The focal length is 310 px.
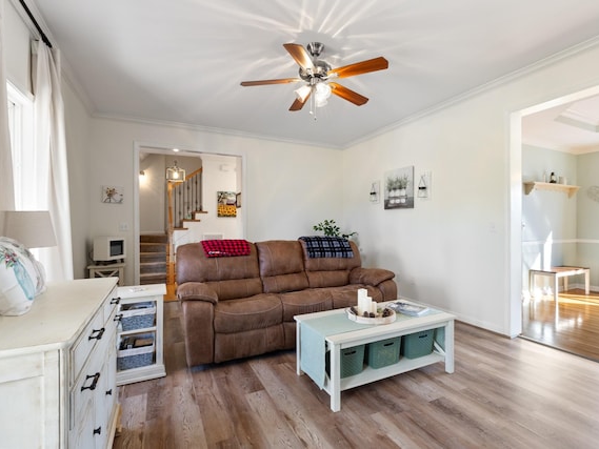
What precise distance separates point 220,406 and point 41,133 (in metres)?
2.42

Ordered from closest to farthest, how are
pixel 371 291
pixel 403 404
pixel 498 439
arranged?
pixel 498 439 < pixel 403 404 < pixel 371 291

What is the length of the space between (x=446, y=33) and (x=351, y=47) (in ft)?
2.43

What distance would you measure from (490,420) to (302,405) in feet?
3.79

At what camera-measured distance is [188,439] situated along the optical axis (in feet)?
5.72

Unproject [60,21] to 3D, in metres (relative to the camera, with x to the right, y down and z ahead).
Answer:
(-1.75, -1.49, 2.30)

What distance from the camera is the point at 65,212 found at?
260 cm

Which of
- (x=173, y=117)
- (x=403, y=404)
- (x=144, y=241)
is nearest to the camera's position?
(x=403, y=404)

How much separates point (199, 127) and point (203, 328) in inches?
127

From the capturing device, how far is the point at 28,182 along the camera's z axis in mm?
2397

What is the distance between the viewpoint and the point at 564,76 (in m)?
2.61

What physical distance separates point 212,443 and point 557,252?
6.02 metres

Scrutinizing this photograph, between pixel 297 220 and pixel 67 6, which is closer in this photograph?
pixel 67 6

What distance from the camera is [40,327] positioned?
967 millimetres

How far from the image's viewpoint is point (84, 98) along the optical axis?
3.58 metres

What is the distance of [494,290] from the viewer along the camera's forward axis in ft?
10.4

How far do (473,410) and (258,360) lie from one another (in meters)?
1.69

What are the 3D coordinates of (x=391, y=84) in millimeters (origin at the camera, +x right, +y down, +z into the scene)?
(974, -1484, 3213)

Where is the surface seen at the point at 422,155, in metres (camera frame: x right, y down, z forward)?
(1.66, -0.93, 4.05)

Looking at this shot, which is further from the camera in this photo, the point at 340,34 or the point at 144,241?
the point at 144,241

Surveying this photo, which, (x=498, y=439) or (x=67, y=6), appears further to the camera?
(x=67, y=6)

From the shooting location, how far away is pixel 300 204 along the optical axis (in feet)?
17.8

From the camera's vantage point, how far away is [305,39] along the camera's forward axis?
247 cm
